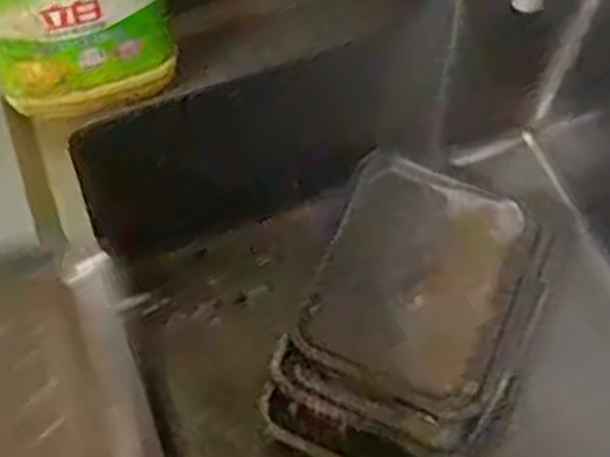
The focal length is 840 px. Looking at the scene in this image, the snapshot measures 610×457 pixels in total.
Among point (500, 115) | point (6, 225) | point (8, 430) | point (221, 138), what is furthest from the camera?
point (500, 115)

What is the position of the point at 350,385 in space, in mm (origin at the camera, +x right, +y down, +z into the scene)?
(44, 157, 852)

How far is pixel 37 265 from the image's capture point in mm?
558

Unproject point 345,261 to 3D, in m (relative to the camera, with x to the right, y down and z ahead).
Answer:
(0.042, 0.036, 0.915)

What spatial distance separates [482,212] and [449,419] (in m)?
0.227

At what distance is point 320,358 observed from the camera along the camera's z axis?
0.855m

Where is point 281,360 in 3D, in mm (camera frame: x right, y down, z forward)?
(-24, 134, 855)

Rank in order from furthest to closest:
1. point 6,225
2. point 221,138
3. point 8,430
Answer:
1. point 221,138
2. point 6,225
3. point 8,430

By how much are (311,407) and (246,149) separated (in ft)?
0.919

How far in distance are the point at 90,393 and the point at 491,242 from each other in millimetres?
518

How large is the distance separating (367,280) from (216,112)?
0.783 ft

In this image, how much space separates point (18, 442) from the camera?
494mm

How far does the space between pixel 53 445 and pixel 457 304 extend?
50.6cm

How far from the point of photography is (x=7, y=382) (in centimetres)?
50.3

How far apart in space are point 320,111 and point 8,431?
1.671ft

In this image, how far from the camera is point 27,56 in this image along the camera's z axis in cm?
65.7

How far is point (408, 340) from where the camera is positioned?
90.0 cm

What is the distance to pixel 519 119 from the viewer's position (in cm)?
105.4

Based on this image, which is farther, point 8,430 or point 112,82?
point 112,82

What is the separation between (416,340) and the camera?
89.8 cm

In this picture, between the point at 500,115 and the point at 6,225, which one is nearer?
the point at 6,225

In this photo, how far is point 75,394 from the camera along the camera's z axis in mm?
509
